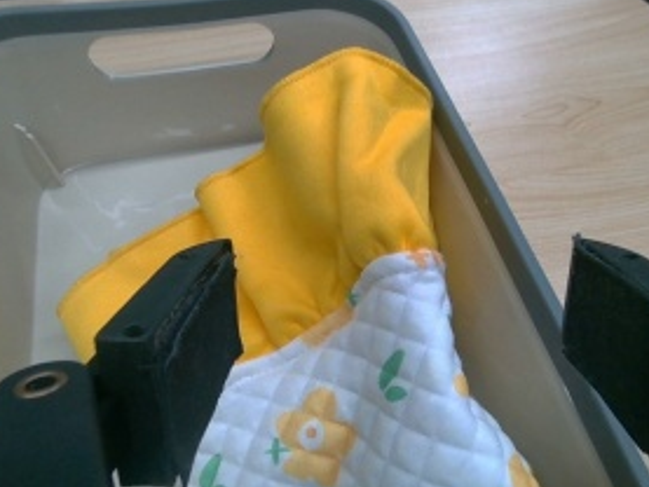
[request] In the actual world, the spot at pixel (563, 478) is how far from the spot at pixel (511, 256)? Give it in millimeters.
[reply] About 69 mm.
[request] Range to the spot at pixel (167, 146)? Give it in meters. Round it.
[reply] Depth: 0.28 m.
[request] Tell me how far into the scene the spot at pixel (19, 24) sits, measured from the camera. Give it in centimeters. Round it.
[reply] 21 cm, roughly.
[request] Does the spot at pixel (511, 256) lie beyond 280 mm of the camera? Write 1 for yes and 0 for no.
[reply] 0
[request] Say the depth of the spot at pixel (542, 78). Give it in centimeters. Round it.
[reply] 34 cm.
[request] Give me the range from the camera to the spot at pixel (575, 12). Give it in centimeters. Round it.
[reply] Maybe 39 cm.
